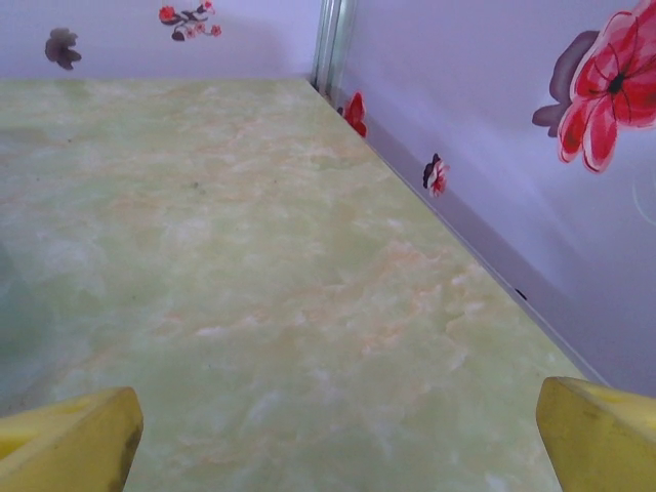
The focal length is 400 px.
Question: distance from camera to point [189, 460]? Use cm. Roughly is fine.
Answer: It's 18cm away.

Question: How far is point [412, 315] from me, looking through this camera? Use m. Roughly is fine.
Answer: 0.26m, roughly.

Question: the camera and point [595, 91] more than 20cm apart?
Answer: Yes

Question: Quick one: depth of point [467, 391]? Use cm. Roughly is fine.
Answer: The camera is 23cm from point [467, 391].

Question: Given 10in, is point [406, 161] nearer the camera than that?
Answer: No

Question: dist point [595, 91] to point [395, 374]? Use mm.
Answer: My estimate is 241mm.

